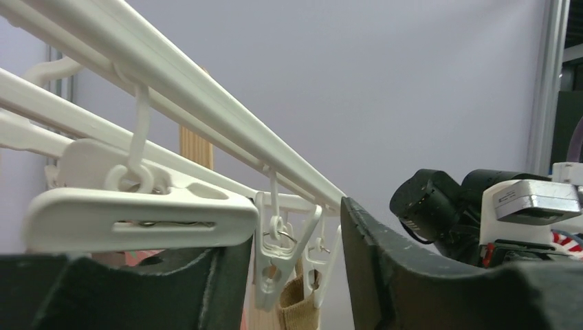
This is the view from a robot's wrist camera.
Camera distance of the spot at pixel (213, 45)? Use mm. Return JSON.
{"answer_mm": 592}
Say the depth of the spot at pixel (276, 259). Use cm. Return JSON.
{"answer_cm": 12.9}
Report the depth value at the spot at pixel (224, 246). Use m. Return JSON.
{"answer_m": 0.088}
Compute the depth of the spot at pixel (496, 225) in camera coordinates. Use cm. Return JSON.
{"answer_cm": 24.9}
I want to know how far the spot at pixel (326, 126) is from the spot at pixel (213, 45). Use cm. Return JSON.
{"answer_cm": 28.2}
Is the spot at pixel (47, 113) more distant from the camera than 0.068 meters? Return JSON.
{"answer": true}
